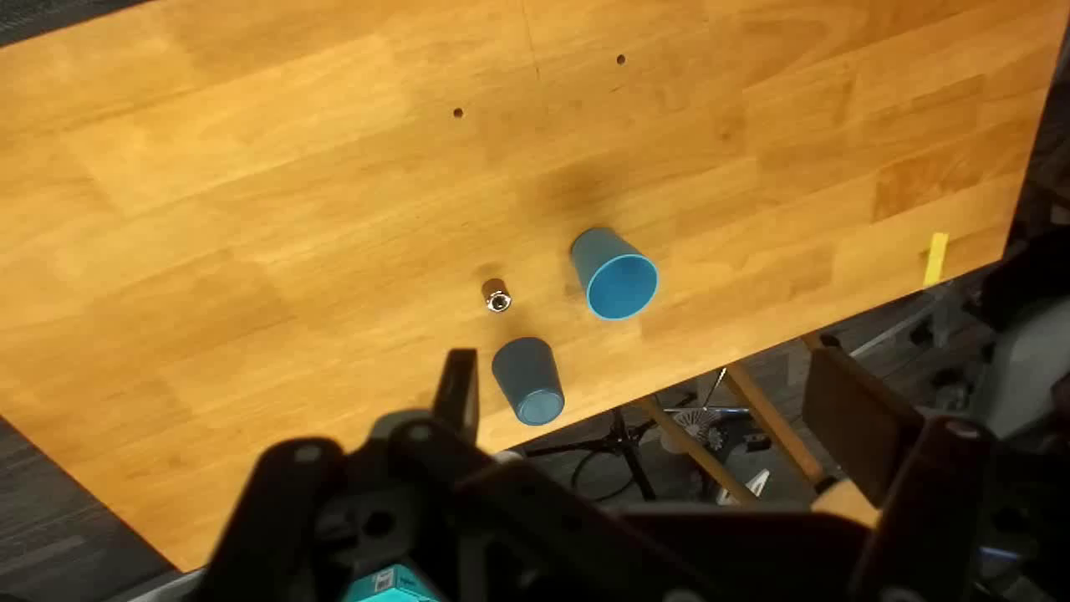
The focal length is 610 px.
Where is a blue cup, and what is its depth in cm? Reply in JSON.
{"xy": [619, 272], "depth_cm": 66.4}
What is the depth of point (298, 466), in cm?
10.2
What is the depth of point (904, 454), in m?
0.123
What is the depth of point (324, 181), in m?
0.559
